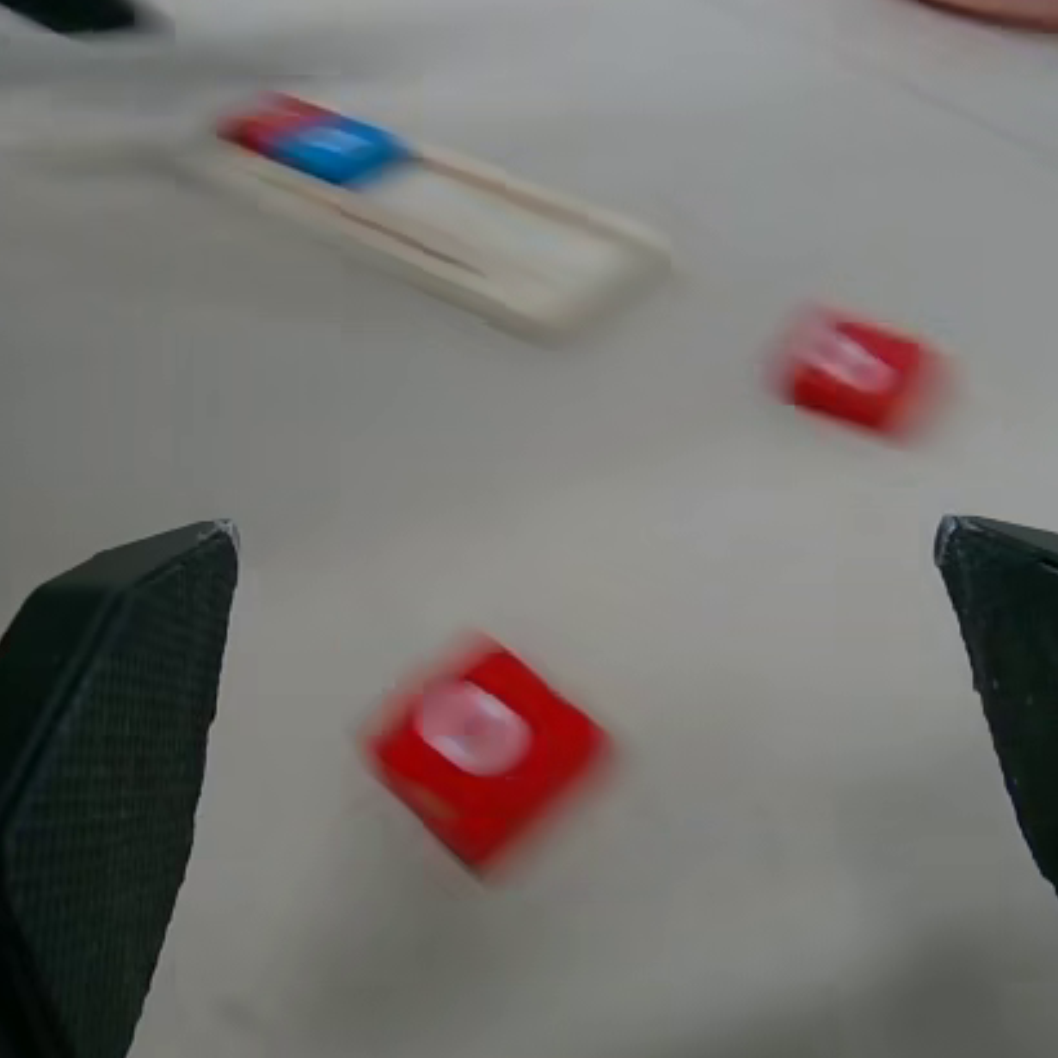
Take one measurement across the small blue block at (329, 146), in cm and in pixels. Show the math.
True span: about 3.5 cm
Endpoints: (293, 134), (391, 167)
Apparent span = sqrt((391 - 293)^2 + (167 - 134)^2) = 103 px
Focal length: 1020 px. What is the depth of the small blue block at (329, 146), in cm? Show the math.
Distance = focal length * true span / apparent span = 1020 * 3.5 / 103 = 34.7 cm
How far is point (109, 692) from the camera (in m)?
0.069
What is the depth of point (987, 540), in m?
0.093
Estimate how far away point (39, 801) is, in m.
0.060
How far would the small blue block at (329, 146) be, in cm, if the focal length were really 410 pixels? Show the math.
Distance = focal length * true span / apparent span = 410 * 3.5 / 103 = 13.9 cm
